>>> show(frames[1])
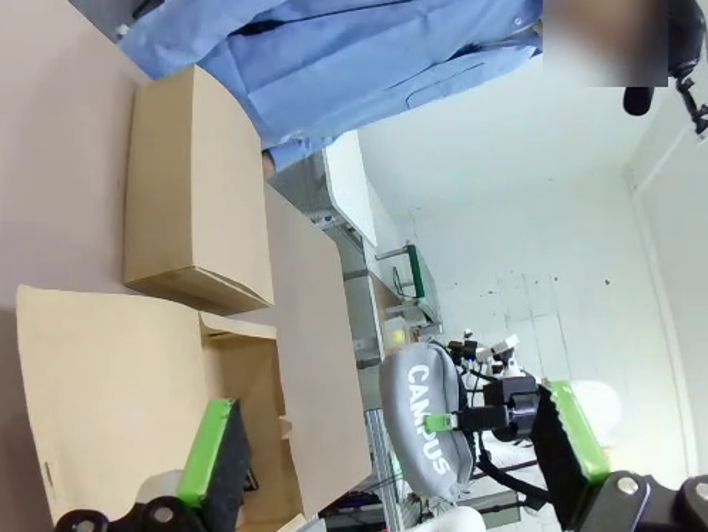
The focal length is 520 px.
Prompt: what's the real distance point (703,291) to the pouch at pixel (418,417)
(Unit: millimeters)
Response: 2921 millimetres

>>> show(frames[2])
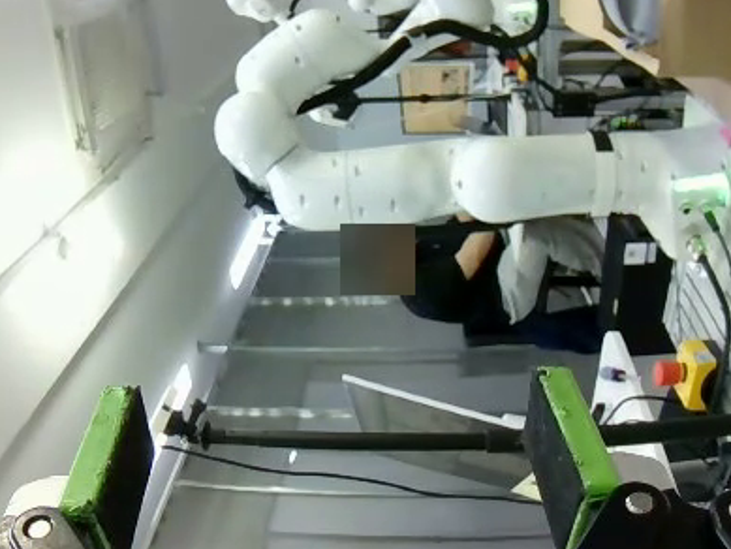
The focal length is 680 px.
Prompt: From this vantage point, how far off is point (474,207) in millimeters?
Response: 895 millimetres

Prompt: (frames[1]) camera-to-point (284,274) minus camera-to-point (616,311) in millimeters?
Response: -2407 millimetres

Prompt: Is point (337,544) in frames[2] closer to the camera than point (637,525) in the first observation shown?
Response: No

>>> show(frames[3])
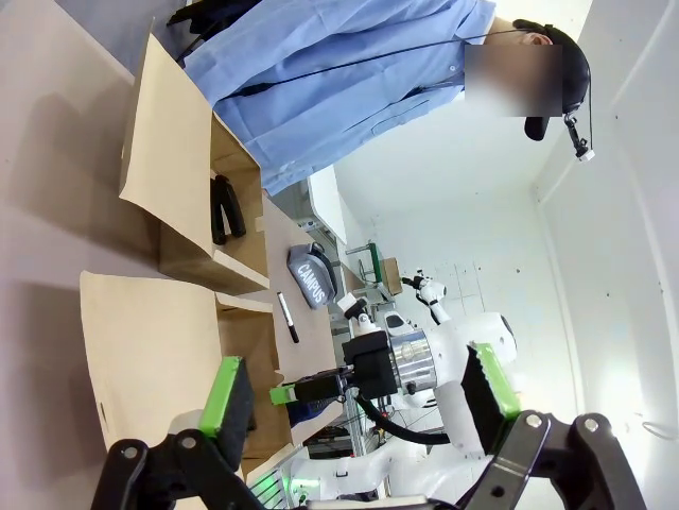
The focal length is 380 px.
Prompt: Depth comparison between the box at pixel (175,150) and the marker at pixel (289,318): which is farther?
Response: The marker

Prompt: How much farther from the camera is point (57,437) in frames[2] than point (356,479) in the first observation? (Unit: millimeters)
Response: 1481 millimetres

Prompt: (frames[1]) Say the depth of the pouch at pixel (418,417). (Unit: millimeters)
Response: 644 millimetres

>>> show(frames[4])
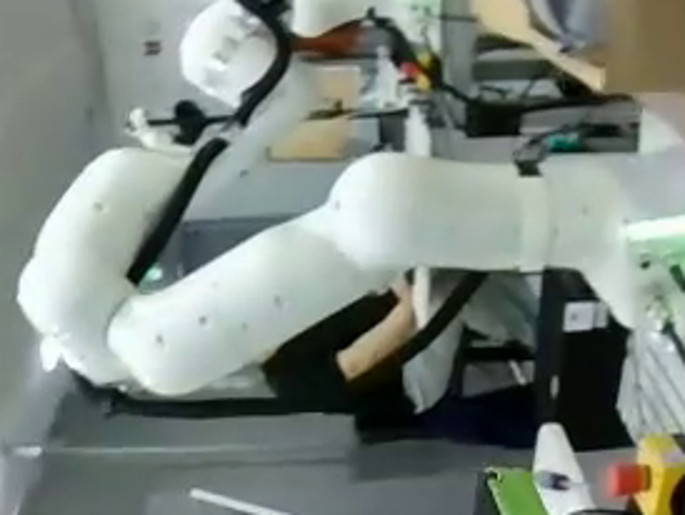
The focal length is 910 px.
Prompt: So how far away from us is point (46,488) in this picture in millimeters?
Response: 3886 millimetres

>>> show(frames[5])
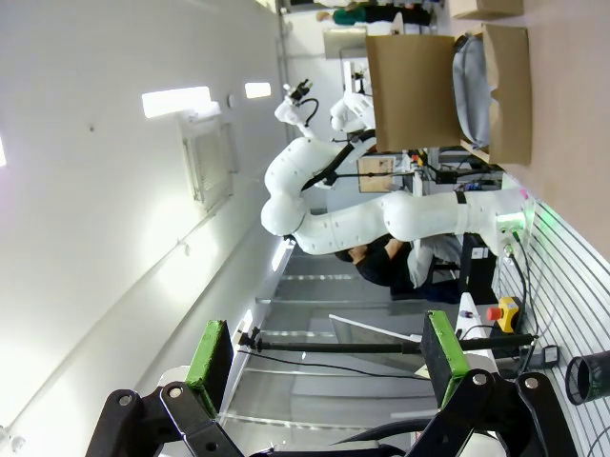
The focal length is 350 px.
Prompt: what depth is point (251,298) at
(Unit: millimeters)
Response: 3965 millimetres

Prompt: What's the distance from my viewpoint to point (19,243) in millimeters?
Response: 1252 millimetres

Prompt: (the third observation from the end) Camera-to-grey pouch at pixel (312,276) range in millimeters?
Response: 1055 millimetres

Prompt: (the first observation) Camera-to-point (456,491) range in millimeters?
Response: 628 millimetres

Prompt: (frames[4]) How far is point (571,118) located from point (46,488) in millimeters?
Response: 2790 millimetres

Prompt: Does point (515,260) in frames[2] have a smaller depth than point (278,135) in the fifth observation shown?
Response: Yes

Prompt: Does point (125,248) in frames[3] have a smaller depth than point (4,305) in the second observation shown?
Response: Yes

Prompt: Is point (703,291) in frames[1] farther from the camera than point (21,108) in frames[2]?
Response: Yes

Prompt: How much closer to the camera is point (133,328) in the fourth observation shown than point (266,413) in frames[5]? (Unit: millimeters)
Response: 2399 millimetres

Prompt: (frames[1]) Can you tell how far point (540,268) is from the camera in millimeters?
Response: 3508 millimetres

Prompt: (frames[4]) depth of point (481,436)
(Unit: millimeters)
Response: 3191 millimetres

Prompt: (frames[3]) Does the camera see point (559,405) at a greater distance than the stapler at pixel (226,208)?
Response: Yes

